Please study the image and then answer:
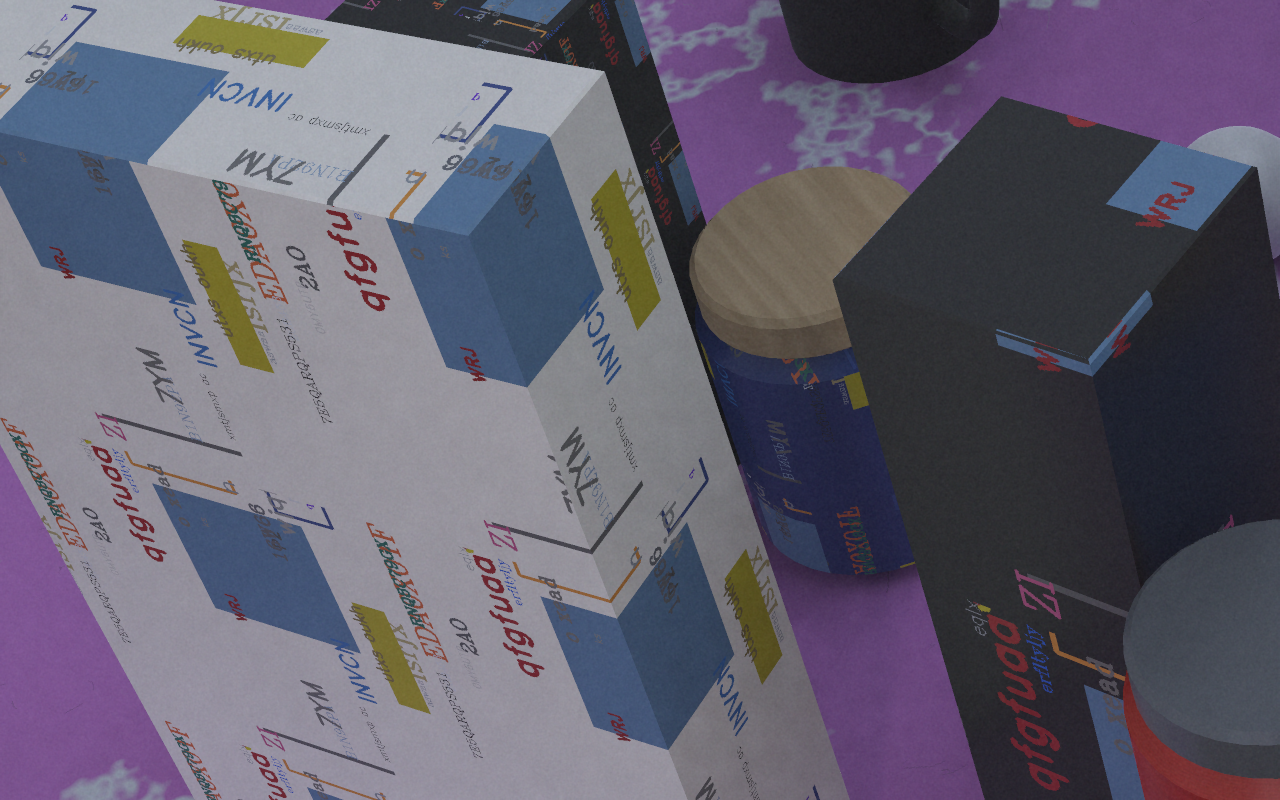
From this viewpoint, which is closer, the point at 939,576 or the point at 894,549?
the point at 939,576

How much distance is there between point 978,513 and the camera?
29.87 inches

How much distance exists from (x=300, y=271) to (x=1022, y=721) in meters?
0.229

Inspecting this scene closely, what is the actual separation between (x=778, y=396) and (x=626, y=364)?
0.179 meters

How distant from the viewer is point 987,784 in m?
0.847

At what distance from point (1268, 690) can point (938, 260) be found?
0.120 metres

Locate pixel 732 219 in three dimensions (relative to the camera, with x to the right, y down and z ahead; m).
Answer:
(0.026, -0.050, 0.908)

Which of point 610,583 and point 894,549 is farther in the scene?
point 894,549

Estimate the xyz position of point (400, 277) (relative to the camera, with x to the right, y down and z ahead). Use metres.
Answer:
(-0.050, -0.026, 0.681)

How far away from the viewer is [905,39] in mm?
1091

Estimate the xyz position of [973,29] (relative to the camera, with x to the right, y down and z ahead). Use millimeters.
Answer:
(109, -121, 1062)

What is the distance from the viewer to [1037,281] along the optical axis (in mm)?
712

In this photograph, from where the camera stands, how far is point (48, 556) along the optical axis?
103.9 centimetres

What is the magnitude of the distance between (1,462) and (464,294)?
1.459 ft

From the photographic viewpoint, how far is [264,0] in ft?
4.060

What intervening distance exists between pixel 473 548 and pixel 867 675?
0.659 feet

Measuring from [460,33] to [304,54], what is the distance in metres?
0.160

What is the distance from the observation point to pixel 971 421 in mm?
734

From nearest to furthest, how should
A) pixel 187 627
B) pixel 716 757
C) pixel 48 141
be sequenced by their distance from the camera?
pixel 48 141
pixel 716 757
pixel 187 627

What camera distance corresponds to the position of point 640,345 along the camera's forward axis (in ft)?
2.354

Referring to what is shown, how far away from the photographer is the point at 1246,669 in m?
0.693

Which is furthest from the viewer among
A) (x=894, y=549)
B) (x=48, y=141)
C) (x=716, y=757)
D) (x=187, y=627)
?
(x=894, y=549)

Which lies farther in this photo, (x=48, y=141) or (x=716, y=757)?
(x=716, y=757)
